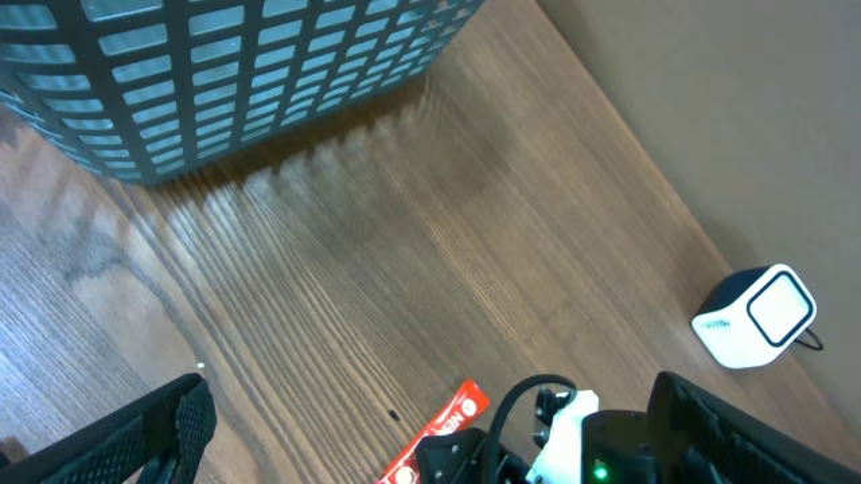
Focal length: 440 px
The three-part move needed to put the fingertips on the red packet at 467,404 is 3 centimeters to the right, 25 centimeters down and 24 centimeters forward.
